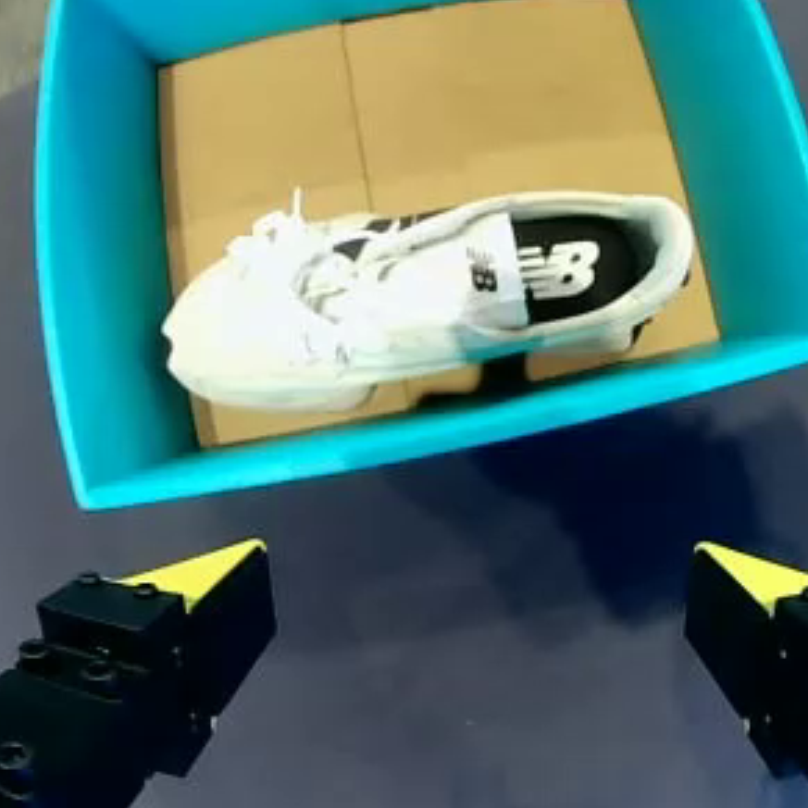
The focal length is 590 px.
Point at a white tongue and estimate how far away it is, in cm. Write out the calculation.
Position in the image: (453, 281)
Edge pixels: (385, 292), (519, 268)
Size in pixels = sqrt((519 - 385)^2 + (292 - 268)^2) = 136 px
True size ≈ 6.3 cm
Depth = focal length * true size / size in pixels = 590 * 6.3 / 136 = 27.3 cm
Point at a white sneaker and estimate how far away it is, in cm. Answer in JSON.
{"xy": [317, 312], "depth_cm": 27.6}
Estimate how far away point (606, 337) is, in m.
0.293
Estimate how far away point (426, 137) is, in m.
0.366
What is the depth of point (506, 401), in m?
0.271
